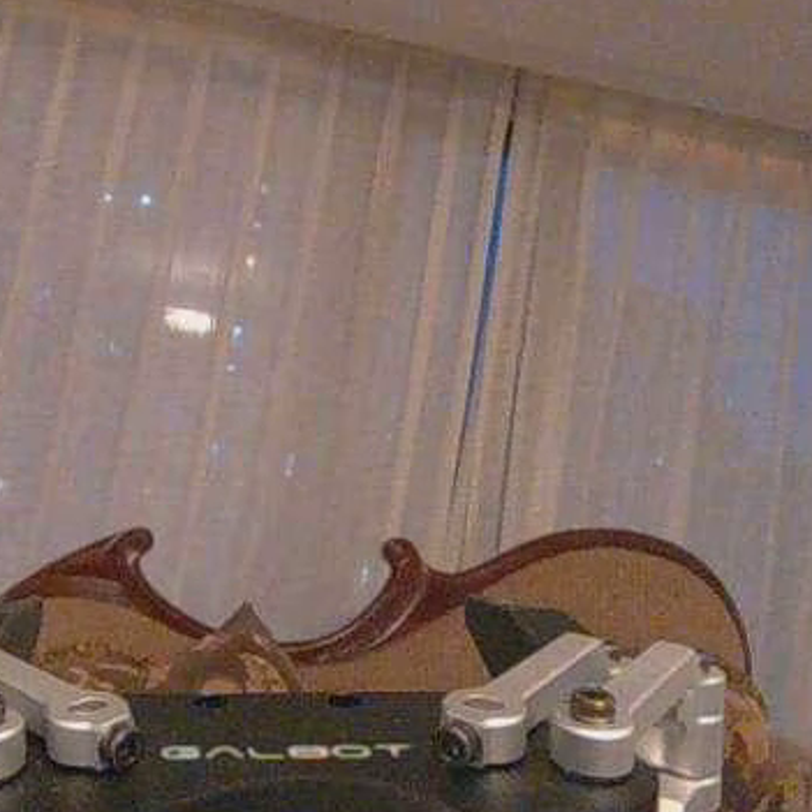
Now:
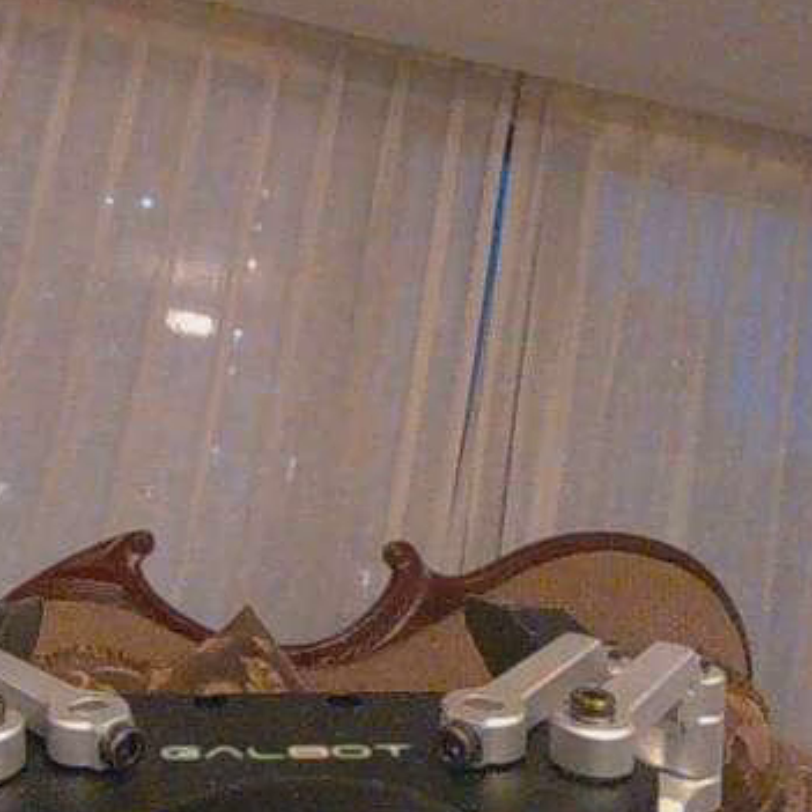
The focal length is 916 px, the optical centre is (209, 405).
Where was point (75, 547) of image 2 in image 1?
[73, 544]
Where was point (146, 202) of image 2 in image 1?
[145, 199]
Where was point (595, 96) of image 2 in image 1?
[594, 92]
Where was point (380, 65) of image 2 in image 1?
[379, 62]
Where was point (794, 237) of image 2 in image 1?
[793, 233]
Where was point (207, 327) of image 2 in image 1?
[205, 324]
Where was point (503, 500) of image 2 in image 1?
[501, 497]
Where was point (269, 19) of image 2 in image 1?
[267, 16]
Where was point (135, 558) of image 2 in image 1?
[134, 556]
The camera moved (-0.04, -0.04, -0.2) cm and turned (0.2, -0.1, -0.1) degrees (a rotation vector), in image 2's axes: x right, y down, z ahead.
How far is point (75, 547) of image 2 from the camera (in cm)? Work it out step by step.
Same point in image 1: (73, 544)
Lens distortion: small
With the camera's turn undone = (73, 544) rotated by (-0.2, 0.1, 0.1) degrees = (74, 547)
Shift in x = 74 - 75 = -1 px, too small to triangulate
Depth by eye ≈ 253.0 cm
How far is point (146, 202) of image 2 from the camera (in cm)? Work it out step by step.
Same point in image 1: (145, 199)
Lens distortion: small
With the camera's turn undone = (145, 199) rotated by (-0.2, 0.1, 0.1) degrees = (147, 202)
Shift in x = 147 - 146 = 1 px, too small to triangulate
Depth by eye ≈ 262.0 cm
